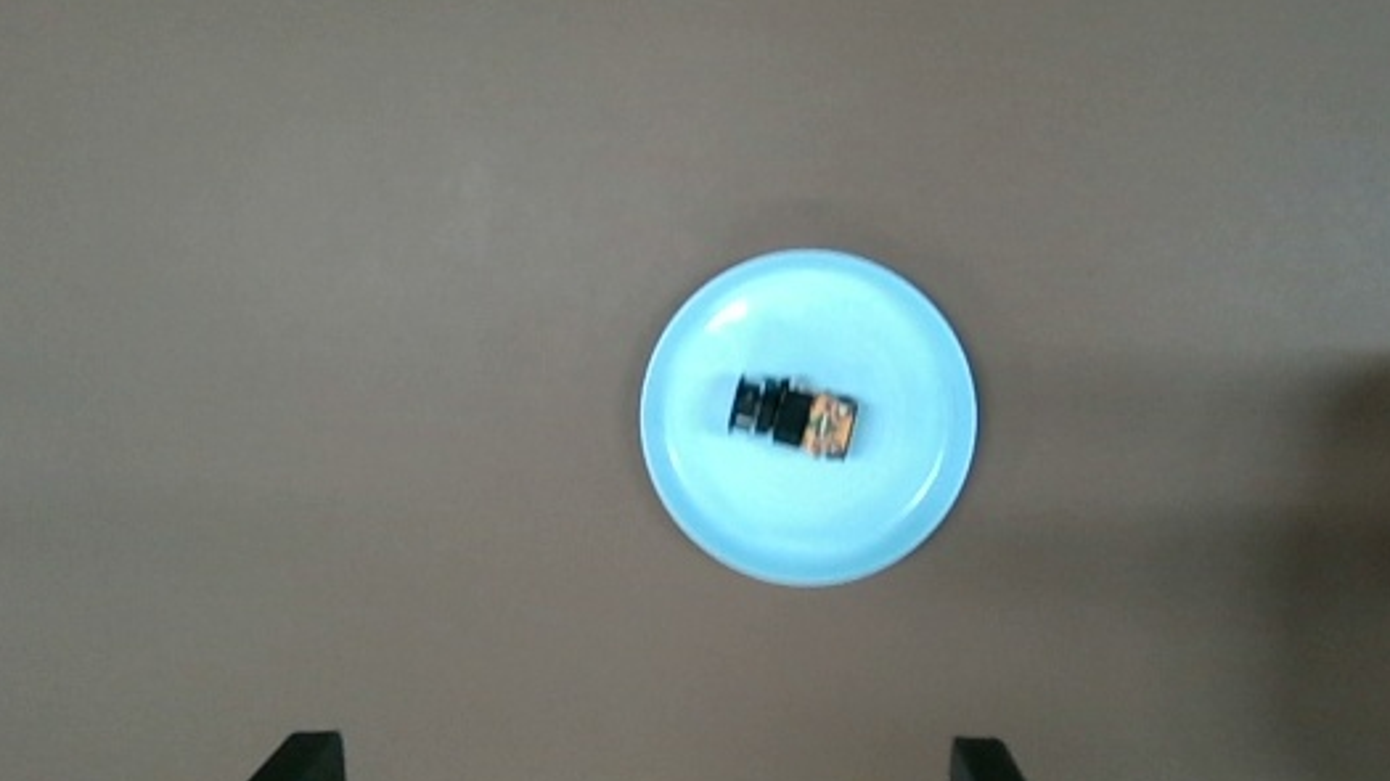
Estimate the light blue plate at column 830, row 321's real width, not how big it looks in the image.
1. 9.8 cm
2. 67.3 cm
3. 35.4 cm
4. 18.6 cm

4.

